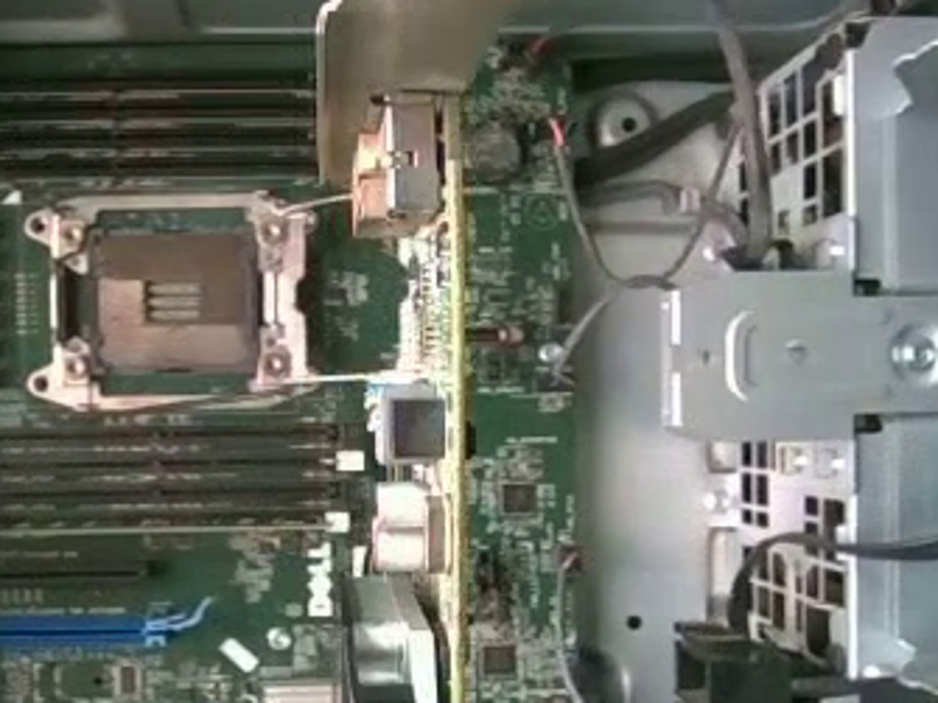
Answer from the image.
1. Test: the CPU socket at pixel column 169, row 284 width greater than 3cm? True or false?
True.
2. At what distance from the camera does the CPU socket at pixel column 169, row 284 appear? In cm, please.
39.1cm.
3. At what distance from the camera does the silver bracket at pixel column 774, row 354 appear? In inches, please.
12.5in.
